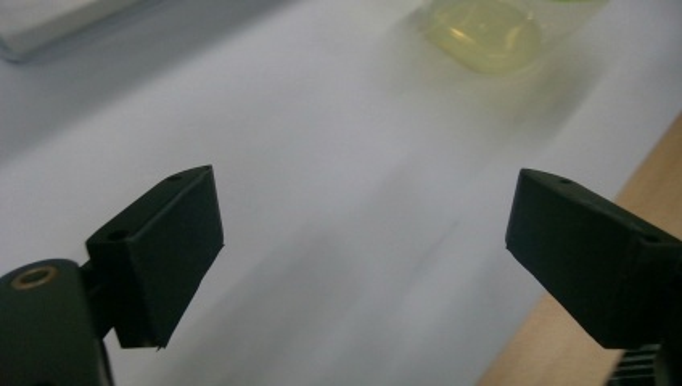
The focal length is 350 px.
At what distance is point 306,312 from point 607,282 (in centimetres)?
9.4

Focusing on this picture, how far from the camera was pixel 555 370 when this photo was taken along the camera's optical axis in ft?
0.433

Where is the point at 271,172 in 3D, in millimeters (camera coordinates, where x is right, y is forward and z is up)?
(-31, 152, 9)

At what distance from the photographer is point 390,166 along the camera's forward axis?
0.526 ft

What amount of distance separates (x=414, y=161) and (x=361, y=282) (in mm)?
62

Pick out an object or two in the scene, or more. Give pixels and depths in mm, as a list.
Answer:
- container [486, 31]: 205 mm

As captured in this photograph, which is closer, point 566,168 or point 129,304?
point 129,304

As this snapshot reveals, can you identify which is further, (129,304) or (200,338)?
(200,338)

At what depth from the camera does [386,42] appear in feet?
0.631

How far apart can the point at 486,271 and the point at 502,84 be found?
0.348 feet

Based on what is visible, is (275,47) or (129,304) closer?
(129,304)

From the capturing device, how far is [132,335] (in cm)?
7.3

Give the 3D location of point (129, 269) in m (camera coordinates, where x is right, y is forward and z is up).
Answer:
(-0.042, 0.069, -0.015)

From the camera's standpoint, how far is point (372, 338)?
0.128 metres

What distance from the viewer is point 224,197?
0.477ft

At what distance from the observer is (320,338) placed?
12.7 cm

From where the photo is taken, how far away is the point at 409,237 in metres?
0.147
